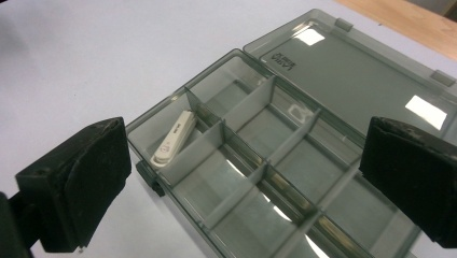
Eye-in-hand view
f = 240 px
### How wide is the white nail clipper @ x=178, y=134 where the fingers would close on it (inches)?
0.6 inches.

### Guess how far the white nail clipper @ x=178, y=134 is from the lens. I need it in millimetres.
191 millimetres.

